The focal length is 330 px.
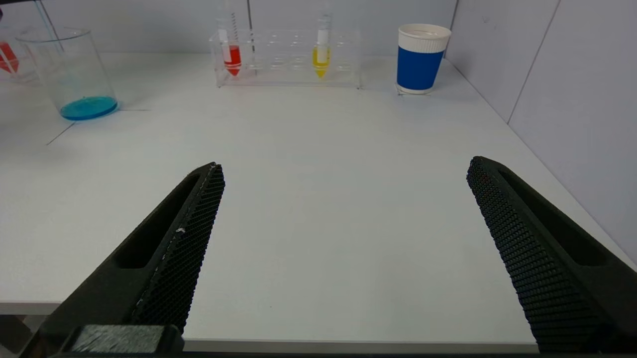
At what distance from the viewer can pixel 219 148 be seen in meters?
0.39

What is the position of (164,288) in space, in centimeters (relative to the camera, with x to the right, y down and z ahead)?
(-3.8, 2.5, 7.8)

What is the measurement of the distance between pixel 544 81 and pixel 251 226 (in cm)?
36.6

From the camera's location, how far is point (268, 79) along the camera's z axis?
1.771 ft

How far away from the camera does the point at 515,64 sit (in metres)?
0.43

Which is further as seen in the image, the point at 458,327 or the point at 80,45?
the point at 80,45

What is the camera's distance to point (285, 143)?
398mm

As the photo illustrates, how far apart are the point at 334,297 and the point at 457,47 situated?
57.1cm

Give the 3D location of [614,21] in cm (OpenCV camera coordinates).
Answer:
(25.8, -14.3, 28.4)

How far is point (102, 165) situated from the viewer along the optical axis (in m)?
0.36

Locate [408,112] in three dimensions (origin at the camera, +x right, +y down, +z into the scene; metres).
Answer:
(0.127, -0.102, 0.468)

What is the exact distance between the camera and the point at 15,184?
0.33m

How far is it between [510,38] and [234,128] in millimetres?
393

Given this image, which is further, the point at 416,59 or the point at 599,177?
the point at 416,59

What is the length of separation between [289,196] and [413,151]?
164mm

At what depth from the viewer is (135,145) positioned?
0.39 meters

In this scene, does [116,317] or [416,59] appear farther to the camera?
[416,59]

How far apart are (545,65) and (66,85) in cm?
58.2

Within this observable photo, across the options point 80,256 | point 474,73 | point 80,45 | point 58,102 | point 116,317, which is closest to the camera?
point 116,317

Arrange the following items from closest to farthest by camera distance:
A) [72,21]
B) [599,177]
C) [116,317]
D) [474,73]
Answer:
[116,317]
[599,177]
[474,73]
[72,21]

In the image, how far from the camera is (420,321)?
0.722ft

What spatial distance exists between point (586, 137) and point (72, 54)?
577mm

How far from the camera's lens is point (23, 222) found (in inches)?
11.33
